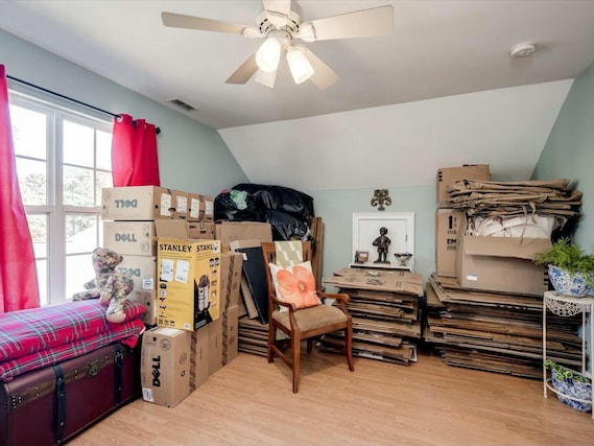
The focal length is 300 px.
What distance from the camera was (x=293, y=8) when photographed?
5.39ft

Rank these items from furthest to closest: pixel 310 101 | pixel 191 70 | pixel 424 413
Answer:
pixel 310 101 → pixel 191 70 → pixel 424 413

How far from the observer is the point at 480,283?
8.36ft

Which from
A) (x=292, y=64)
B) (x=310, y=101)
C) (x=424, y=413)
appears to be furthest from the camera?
(x=310, y=101)

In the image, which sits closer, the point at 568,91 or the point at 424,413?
the point at 424,413

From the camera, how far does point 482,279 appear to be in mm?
2541

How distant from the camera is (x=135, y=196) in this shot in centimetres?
226

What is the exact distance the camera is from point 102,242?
2418 mm

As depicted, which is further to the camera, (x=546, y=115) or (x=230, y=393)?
(x=546, y=115)

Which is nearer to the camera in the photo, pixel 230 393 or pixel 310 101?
pixel 230 393

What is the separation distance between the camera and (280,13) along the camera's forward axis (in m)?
1.47

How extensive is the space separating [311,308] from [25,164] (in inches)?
93.6

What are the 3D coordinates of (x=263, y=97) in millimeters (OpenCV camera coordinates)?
(-320, -1200, 2859)

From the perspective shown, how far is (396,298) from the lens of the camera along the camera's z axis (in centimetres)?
276

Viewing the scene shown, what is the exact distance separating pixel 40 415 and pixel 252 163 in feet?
10.8

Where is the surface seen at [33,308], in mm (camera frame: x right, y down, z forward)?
(-1646, 536, 1850)

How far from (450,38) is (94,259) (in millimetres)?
2754

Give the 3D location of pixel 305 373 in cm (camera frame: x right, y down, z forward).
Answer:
(7, 124, 246)

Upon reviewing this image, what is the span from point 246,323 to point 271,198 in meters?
1.57

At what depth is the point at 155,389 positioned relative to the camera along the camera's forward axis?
79.1 inches

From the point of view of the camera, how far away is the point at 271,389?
2.22 metres

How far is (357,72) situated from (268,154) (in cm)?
178

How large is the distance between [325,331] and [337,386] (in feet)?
1.31
